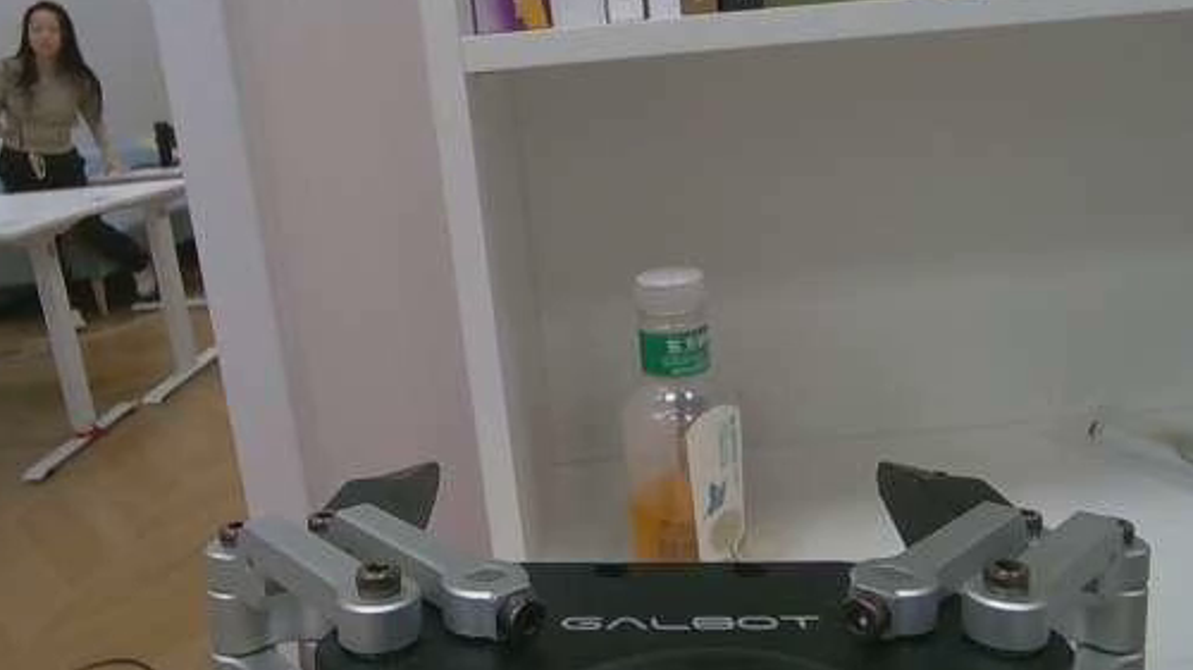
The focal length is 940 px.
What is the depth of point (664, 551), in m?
0.558
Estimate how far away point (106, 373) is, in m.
3.625
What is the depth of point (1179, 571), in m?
0.557
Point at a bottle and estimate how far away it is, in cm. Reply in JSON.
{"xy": [669, 406], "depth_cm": 53.7}
